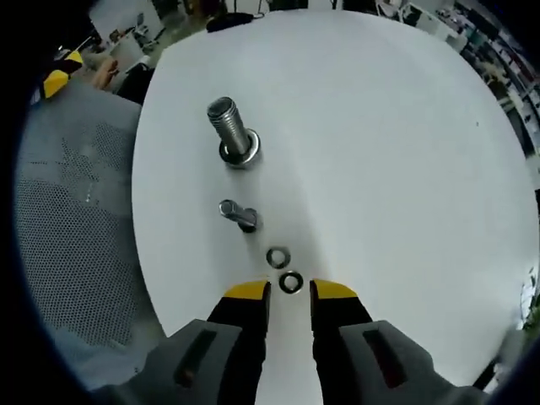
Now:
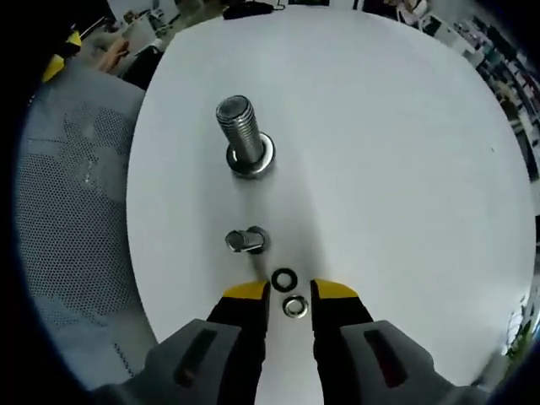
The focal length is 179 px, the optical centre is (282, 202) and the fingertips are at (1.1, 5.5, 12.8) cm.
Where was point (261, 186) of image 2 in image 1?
[251, 175]
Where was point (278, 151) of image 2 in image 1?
[264, 143]
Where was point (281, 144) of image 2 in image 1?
[267, 138]
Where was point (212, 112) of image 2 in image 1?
[203, 113]
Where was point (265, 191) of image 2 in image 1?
[255, 181]
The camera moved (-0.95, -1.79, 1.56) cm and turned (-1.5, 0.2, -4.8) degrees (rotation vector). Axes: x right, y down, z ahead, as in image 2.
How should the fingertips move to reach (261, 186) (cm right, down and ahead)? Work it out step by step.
In image 1: (251, 175)
Lens distortion: small
With the camera's turn undone = (251, 175) rotated by (1.5, -0.2, 4.8) degrees = (253, 168)
Shift in y = 168 - 186 = -18 px
Pixels from centre = 168 - 202 = -34 px
Depth = (focal length * move down - pixels from centre * move ahead) / shift = (179 * (-1.79) - (-34) * 1.56) / (-18) = (-320.41 - (-53.04)) / (-18) = -267.37 / (-18) = 14.9 cm
Right of the camera = (x - centre x) * depth / focal length = (261 - 282) * 14.9 / 179 = -1.7 cm
Down from the camera = (y - centre y) * depth / focal length = (186 - 202) * 14.9 / 179 = -1.3 cm
From the fingertips = (right, down, depth) - fingertips = (-1.7, -1.3, 14.9) - (1.1, 5.5, 12.8) = (-2.8, -6.8, 2.1) cm
Between the fingers? no
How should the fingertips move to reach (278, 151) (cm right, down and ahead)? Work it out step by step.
In image 1: (264, 143)
Lens distortion: small
With the camera's turn undone = (264, 143) rotated by (1.5, -0.2, 4.8) degrees = (268, 136)
Shift in y = 136 - 151 = -15 px
Pixels from centre = 136 - 202 = -66 px
Depth = (focal length * move down - pixels from centre * move ahead) / shift = (179 * (-1.79) - (-66) * 1.56) / (-15) = (-320.41 - (-102.96)) / (-15) = -217.45 / (-15) = 14.5 cm
Right of the camera ~ -0.3 cm
Down from the camera ~ -4.3 cm
From the fingertips = (right, down, depth) - fingertips = (-0.3, -4.3, 14.5) - (1.1, 5.5, 12.8) = (-1.4, -9.8, 1.7) cm
Between the fingers? no
